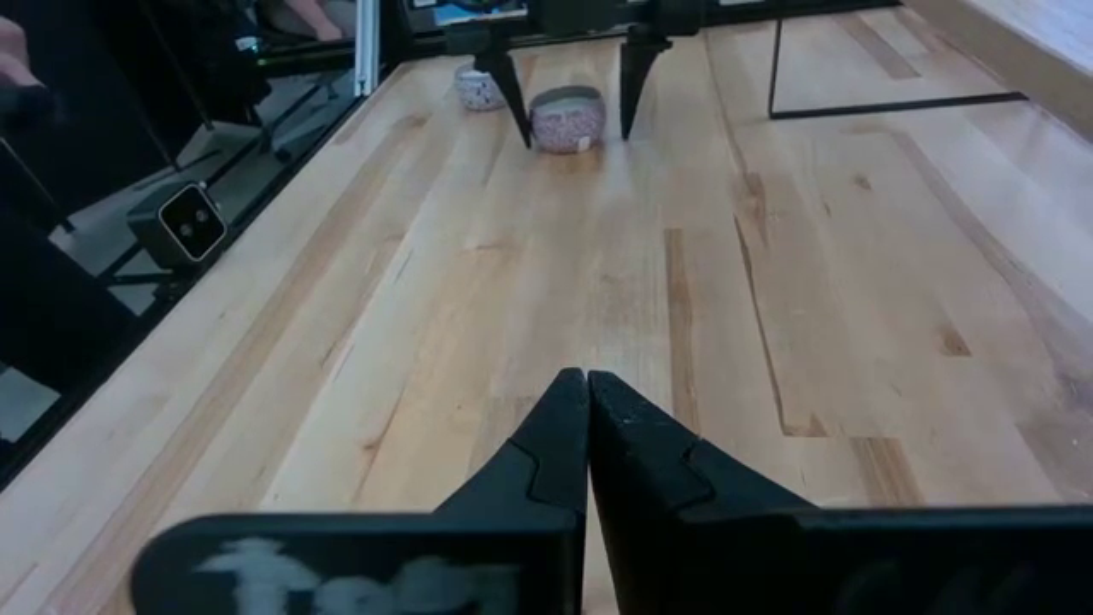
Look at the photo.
Q: How much jaw opening does the small cup at pixel column 567, row 108 require? Measure in millimetres. Just the number.
A: 61
